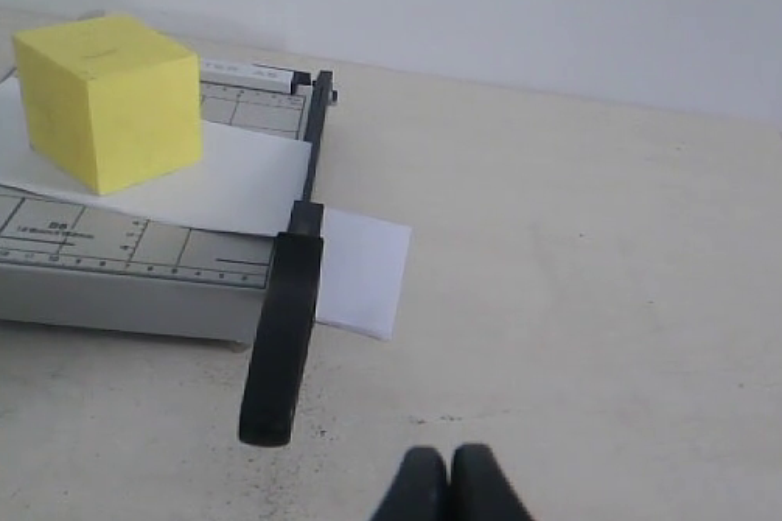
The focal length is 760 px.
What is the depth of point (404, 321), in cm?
40.5
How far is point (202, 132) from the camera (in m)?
0.441
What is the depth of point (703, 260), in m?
0.507
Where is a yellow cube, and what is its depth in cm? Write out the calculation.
Position in the image: (109, 101)
Opposite edges: (27, 118), (200, 89)
Size in pixels = √((200 - 27)² + (118 - 89)²) = 175 px
True size ≈ 8.5 cm
Distance from the camera = focal length · true size / size in pixels = 760 · 8.5 / 175 = 36.9 cm
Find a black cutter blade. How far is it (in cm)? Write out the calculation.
Position in the image: (286, 305)
Opposite edges: (274, 255), (320, 264)
Size in pixels = √((320 - 274)² + (264 - 255)²) = 47 px
True size ≈ 1.9 cm
Distance from the camera = focal length · true size / size in pixels = 760 · 1.9 / 47 = 30.7 cm
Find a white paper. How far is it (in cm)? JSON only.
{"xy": [223, 188], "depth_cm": 40.1}
